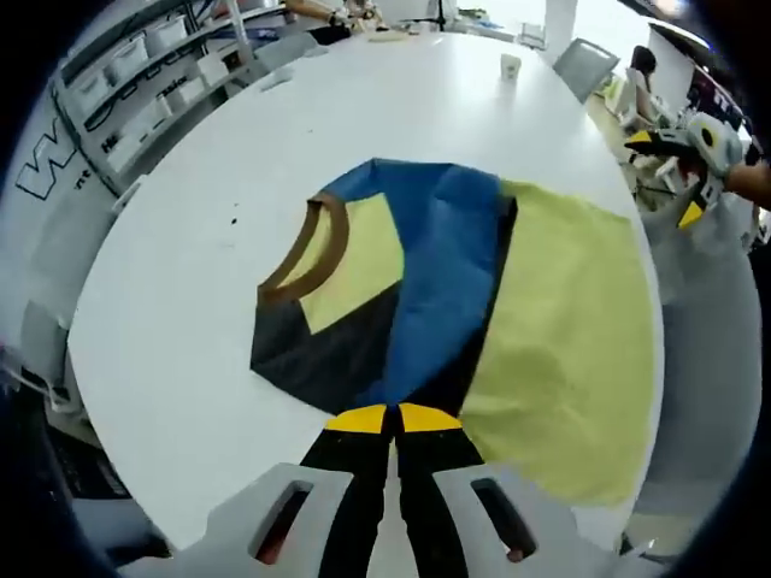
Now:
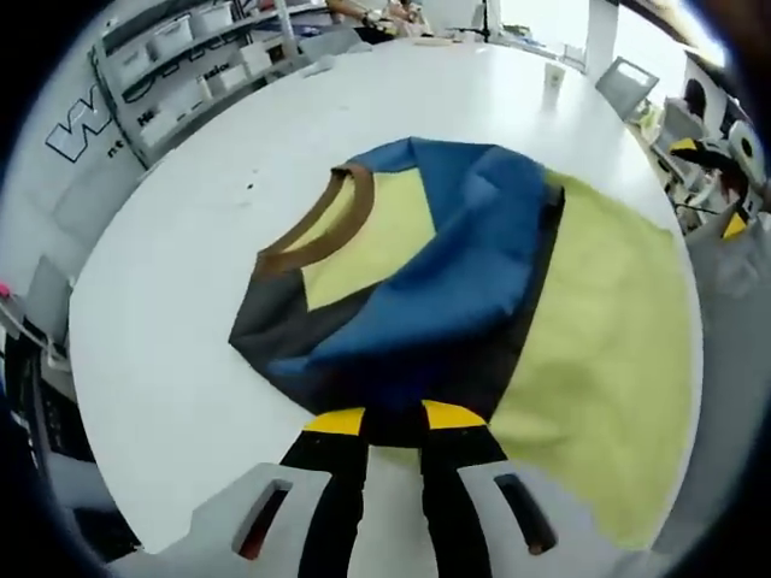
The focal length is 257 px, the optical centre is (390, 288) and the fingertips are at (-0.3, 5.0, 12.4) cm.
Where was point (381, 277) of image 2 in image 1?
[366, 299]
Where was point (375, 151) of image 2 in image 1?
[343, 178]
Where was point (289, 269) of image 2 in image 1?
[288, 300]
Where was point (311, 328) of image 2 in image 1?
[317, 349]
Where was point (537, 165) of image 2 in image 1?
[493, 177]
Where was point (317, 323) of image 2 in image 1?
[321, 344]
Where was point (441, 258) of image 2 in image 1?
[413, 277]
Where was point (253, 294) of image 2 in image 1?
[262, 325]
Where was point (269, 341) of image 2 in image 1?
[286, 364]
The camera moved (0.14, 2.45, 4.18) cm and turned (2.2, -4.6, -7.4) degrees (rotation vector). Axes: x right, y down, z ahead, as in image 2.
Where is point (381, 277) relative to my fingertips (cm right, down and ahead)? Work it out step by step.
Match in image 1: (366, 299)
Lens distortion: small
Corrected for the turn = (366, 299) rotated by (-2.2, 4.6, 7.4) degrees = (385, 307)
Disparity in y = 307 - 277 = 30 px
Pixels from centre = 307 - 288 = 19 px
Depth = (focal length · move down - pixels from centre · move ahead) / disparity = (257 · 2.45 - 19 · 4.18) / 30 = (629.65 - 79.42) / 30 = 550.23 / 30 = 18.3 cm
Right of the camera = (x - centre x) · depth / focal length = (381 - 390) · 18.3 / 257 = -0.6 cm
Down from the camera = (y - centre y) · depth / focal length = (277 - 288) · 18.3 / 257 = -0.8 cm
Offset = (right, down, depth) - fingertips = (-0.6, -0.8, 18.3) - (-0.3, 5.0, 12.4) = (-0.3, -5.8, 5.9) cm
If I closed now, would that point be between the fingertips? no
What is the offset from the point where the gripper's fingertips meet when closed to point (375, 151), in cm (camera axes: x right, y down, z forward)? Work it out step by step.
Match in image 1: (343, 178)
Lens distortion: too large to triangulate
Depth by eye ≈ 25.8 cm
Right of the camera ≈ -1.7 cm
Down from the camera ≈ -15.5 cm
Offset = (right, down, depth) - fingertips = (-1.7, -15.5, 25.8) - (-0.3, 5.0, 12.4) = (-1.4, -20.5, 13.4) cm
If I closed now, would that point be between the fingertips? no
